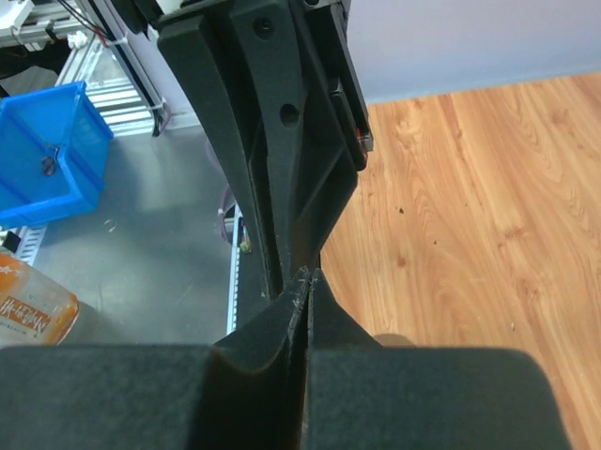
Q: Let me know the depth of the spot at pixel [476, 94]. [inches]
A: 28.8 in.
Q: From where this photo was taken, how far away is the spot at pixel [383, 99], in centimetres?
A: 83.0 cm.
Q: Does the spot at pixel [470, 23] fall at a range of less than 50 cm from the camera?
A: No.
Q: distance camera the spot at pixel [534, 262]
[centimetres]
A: 53.1 cm.
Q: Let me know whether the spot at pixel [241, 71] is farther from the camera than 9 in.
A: No.
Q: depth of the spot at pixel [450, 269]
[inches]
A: 21.6 in.
